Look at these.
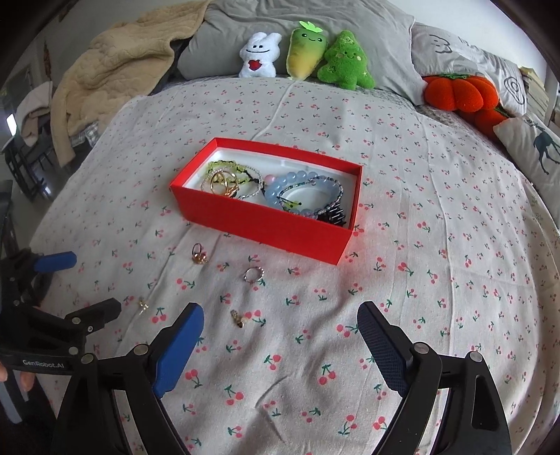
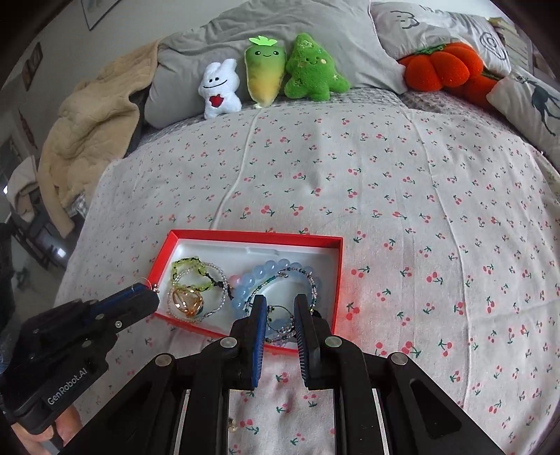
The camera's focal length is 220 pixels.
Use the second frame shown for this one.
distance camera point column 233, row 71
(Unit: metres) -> 0.442 m
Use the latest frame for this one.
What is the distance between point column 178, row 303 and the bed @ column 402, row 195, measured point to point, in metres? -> 0.285 m
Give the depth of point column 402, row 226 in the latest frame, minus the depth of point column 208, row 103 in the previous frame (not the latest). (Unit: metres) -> -0.170 m
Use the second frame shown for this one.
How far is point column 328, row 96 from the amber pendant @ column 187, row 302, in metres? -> 0.539 m
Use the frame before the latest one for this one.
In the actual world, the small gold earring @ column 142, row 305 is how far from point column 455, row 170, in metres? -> 0.513 m
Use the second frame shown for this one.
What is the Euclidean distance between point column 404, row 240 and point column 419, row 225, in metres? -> 0.036 m
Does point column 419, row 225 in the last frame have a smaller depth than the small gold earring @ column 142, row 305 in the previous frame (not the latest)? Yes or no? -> no
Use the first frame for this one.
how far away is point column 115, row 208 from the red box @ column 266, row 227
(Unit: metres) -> 0.233 m
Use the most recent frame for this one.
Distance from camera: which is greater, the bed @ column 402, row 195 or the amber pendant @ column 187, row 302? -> the bed
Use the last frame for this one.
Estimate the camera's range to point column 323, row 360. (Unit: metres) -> 0.074 m
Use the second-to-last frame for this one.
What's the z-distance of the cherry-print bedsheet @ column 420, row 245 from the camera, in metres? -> 0.211 m
